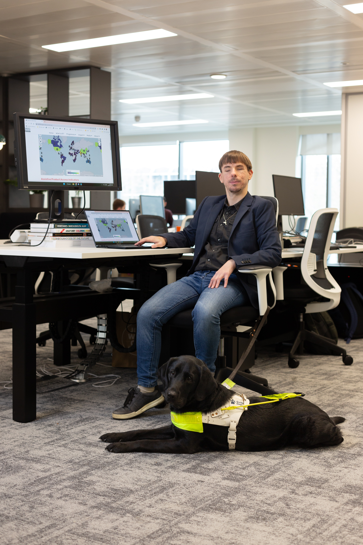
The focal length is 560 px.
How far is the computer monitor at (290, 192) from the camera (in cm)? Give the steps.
Opposite edges: (285, 175), (289, 215)
Real size ≈ 33.6 cm
Apparent size = sqrt((289 - 285)^2 + (215 - 175)^2) = 40 px
Depth = focal length * real size / apparent size = 560 * 33.6 / 40 = 470.4 cm
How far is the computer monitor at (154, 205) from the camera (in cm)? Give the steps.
Opposite edges: (140, 207), (164, 207)
Real size ≈ 25.4 cm
Apparent size = 164 - 140 = 24 px
Depth = focal length * real size / apparent size = 560 * 25.4 / 24 = 592.7 cm
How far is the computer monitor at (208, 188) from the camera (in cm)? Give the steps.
Opposite edges: (196, 171), (196, 209)
Real size ≈ 28.5 cm
Apparent size = 209 - 171 = 38 px
Depth = focal length * real size / apparent size = 560 * 28.5 / 38 = 420.0 cm
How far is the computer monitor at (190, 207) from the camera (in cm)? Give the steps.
Opposite edges: (190, 198), (190, 215)
Real size ≈ 18.6 cm
Apparent size = 215 - 198 = 17 px
Depth = focal length * real size / apparent size = 560 * 18.6 / 17 = 612.7 cm
